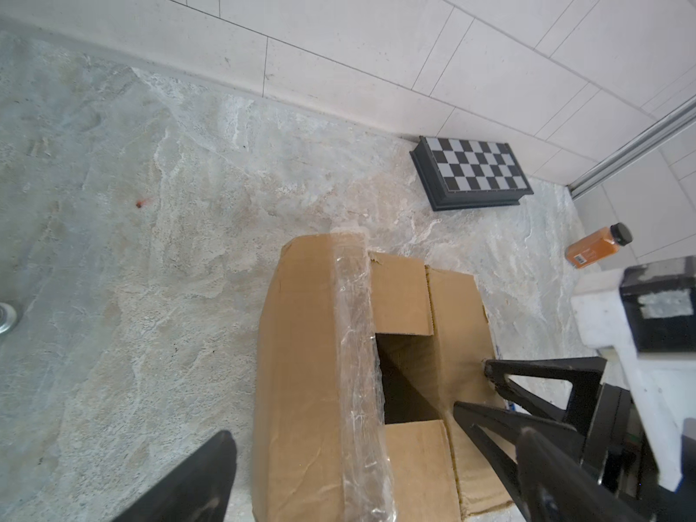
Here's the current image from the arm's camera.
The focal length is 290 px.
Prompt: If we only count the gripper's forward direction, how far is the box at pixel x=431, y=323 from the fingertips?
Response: about 13.5 centimetres

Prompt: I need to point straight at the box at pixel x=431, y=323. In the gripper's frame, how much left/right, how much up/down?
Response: right by 4.8 centimetres, then down by 5.0 centimetres

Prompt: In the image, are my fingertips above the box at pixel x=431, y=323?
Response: no

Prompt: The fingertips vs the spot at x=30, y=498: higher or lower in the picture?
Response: higher

